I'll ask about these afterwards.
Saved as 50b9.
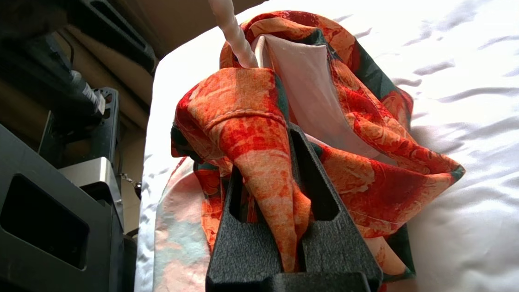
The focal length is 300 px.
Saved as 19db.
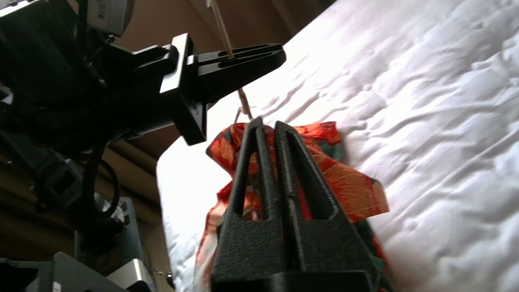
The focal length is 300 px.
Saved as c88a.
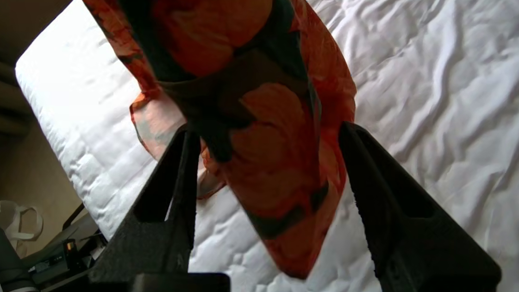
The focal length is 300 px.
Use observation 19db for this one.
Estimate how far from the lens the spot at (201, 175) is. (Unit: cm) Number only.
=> 71.3
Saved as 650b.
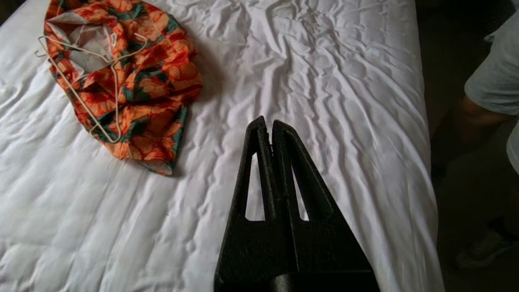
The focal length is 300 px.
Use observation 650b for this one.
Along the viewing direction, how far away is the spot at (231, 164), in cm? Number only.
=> 60.6
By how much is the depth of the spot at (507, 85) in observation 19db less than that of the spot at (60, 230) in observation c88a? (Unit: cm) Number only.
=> 84.5
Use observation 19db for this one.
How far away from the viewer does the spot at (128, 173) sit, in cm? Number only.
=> 145.9
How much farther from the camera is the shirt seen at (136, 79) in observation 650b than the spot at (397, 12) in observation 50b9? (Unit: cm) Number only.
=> 12.6
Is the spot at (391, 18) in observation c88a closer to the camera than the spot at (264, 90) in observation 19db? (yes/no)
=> Yes
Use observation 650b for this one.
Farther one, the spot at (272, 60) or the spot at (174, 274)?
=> spot at (272, 60)
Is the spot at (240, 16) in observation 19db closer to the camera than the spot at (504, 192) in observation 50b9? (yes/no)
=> No
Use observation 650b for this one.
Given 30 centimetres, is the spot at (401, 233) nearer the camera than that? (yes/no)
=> No
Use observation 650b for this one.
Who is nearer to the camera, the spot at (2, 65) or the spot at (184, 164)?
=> spot at (184, 164)
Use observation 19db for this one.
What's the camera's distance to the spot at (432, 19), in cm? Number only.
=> 59.3
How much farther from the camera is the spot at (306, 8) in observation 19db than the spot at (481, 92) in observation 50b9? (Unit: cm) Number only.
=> 128.7
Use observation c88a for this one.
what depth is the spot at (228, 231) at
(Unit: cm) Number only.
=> 53.3
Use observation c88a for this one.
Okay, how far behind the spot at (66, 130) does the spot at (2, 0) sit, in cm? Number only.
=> 55.6
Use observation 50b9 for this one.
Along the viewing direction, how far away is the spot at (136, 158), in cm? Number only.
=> 147.9
